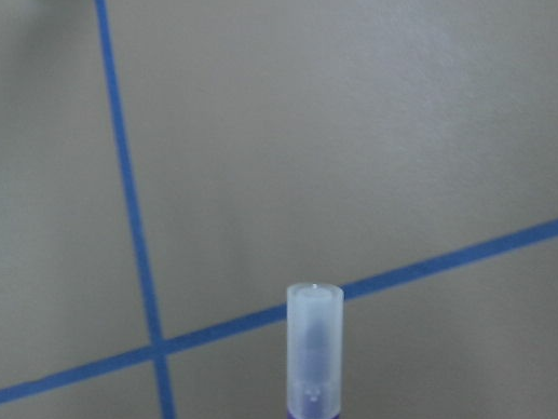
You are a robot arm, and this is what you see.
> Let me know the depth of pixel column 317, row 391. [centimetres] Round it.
15 cm or so.
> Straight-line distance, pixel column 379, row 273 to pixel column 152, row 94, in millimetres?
Roughly 235 mm.
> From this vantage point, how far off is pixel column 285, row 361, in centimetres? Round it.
Maybe 32 cm.
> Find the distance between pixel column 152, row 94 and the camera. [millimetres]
Looks like 409 mm.
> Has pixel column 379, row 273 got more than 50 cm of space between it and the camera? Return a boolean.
False
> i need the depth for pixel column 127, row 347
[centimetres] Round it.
Looks like 34 cm.
